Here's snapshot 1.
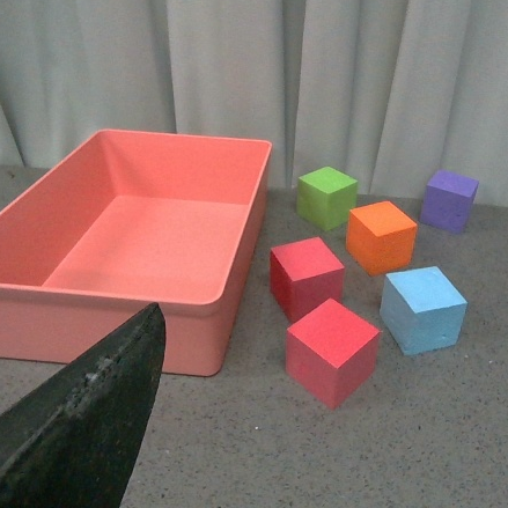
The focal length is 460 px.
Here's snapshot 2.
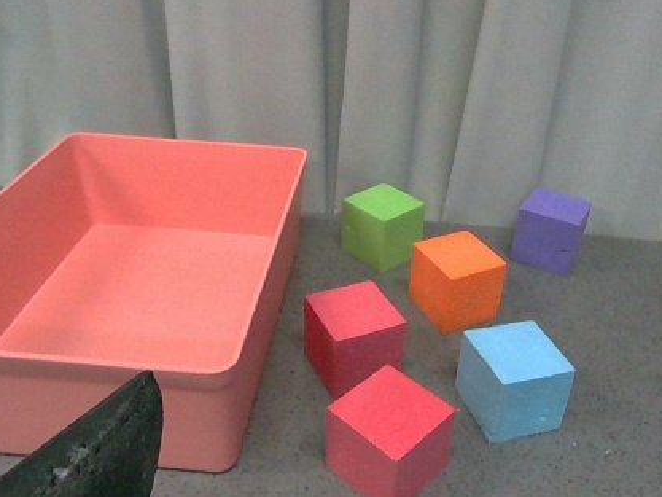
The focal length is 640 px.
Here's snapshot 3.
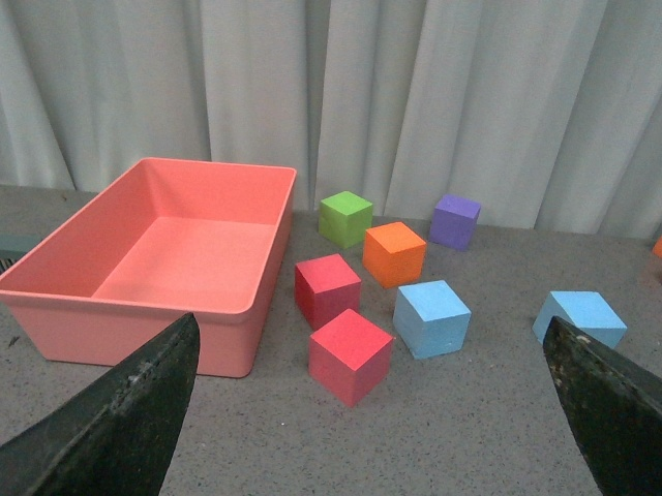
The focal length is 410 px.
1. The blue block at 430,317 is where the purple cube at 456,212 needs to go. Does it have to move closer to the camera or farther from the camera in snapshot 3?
closer
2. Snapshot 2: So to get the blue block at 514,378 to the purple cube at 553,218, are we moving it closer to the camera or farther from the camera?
farther
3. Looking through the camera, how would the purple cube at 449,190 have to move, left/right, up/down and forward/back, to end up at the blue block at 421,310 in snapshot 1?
left: 0.086 meters, down: 0.132 meters and back: 0.200 meters
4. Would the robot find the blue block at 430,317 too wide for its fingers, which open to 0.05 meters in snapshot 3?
yes
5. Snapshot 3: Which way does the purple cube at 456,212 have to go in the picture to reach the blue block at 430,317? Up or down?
down
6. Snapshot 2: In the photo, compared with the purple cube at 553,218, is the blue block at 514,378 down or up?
down
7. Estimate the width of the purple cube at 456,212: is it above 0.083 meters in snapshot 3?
no
